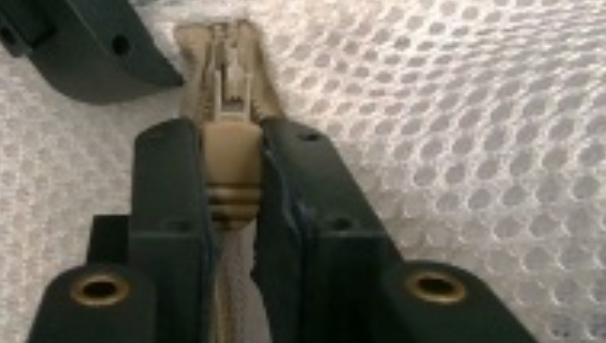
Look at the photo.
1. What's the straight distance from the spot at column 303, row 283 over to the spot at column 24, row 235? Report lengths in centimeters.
Roughly 5.9 centimeters
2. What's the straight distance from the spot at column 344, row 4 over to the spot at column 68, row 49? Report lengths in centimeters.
Roughly 4.0 centimeters
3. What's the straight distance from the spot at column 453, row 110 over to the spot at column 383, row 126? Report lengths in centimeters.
Roughly 1.2 centimeters
